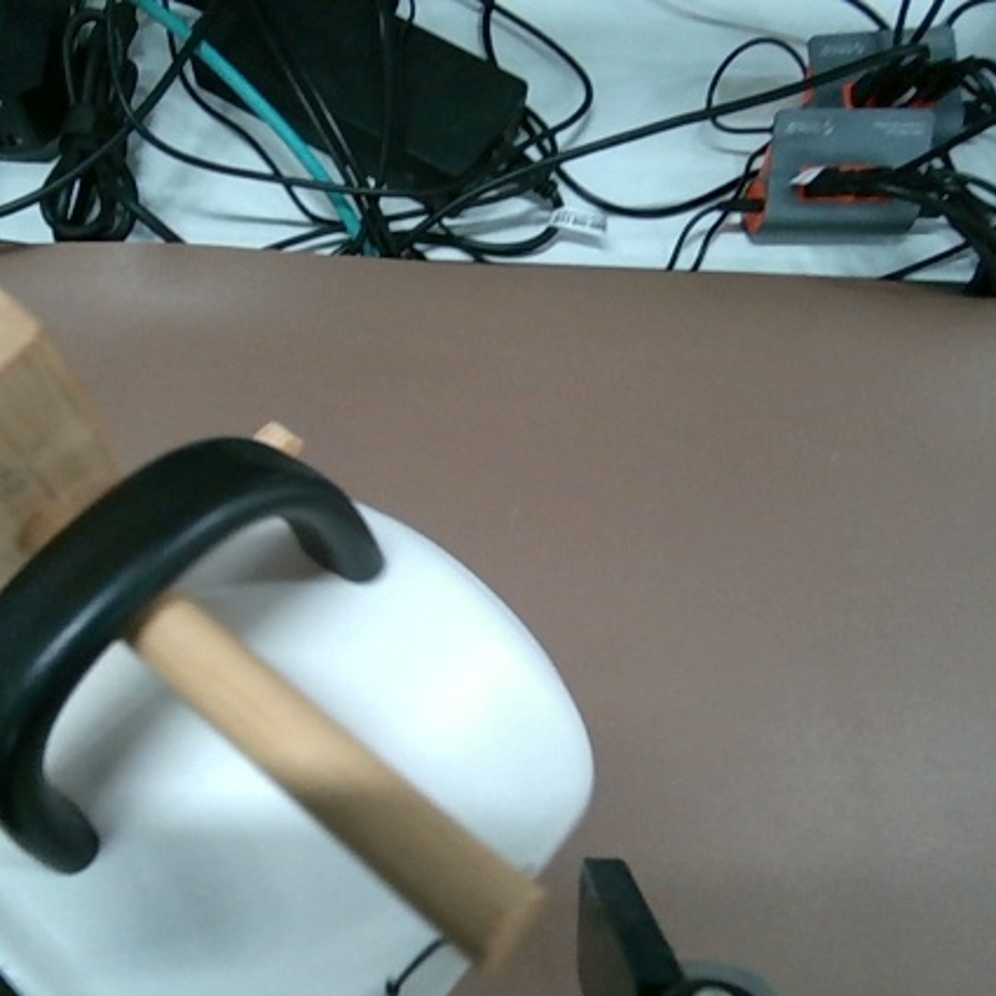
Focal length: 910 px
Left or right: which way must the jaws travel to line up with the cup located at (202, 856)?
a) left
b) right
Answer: a)
